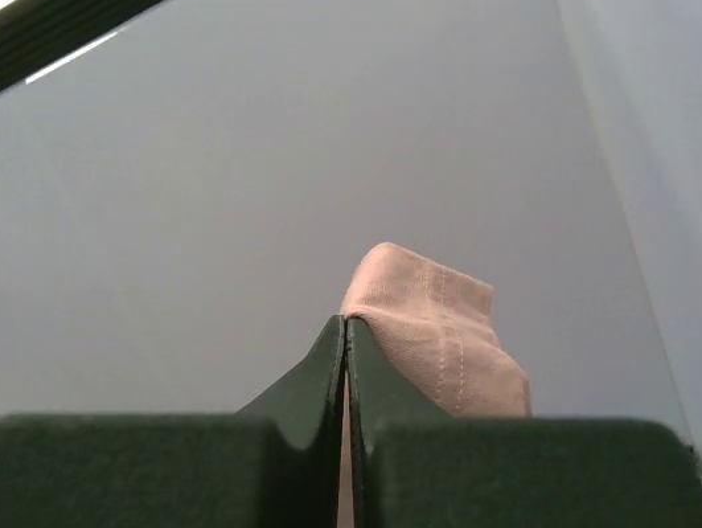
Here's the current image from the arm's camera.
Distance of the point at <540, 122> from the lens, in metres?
0.732 metres.
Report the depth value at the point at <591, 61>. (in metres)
About 0.652 metres.
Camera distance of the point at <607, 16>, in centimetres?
55.5 centimetres from the camera.
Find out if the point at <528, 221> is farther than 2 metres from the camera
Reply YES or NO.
NO
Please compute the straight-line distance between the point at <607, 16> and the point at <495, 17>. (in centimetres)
Somewhere around 17.7 centimetres.
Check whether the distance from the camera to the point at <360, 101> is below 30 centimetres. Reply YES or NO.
NO
